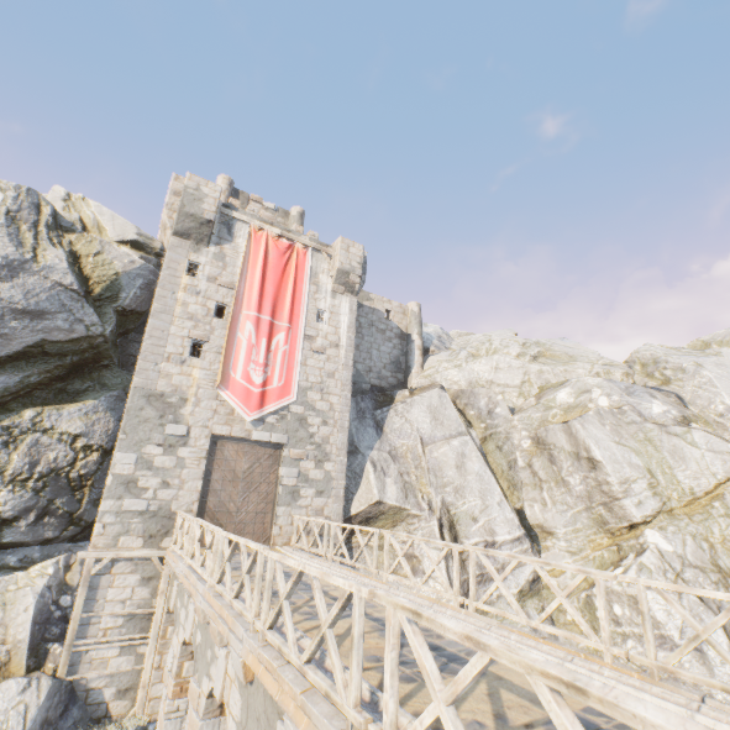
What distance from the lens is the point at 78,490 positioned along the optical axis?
1389 centimetres

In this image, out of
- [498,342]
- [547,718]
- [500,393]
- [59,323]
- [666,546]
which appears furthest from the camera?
[498,342]

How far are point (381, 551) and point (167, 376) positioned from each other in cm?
1170

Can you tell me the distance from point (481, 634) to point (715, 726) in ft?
12.5

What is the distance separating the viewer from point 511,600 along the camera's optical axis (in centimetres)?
720

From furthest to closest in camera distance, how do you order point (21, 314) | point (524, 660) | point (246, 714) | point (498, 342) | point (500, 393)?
point (498, 342), point (500, 393), point (21, 314), point (246, 714), point (524, 660)

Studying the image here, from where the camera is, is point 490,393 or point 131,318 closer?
point 131,318

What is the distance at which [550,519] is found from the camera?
18505 mm

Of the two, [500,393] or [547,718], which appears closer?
[547,718]

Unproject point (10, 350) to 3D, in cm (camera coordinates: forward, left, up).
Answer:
(1289, 1170, 51)

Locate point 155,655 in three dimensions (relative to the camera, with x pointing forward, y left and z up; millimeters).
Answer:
(12669, 6627, -9119)

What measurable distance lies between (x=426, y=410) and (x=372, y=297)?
808cm

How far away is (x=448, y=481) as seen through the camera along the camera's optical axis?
19.5 metres

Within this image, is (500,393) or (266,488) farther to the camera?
(500,393)

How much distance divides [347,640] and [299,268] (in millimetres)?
15858

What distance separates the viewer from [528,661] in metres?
2.40

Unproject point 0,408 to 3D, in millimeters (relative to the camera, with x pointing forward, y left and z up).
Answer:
(12879, 11966, -1397)

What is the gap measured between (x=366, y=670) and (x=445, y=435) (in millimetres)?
16507

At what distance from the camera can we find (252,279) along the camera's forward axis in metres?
17.4

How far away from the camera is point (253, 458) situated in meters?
16.1

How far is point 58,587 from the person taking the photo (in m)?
12.9

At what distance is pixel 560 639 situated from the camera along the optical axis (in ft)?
52.3

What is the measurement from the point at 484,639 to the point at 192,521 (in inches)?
413
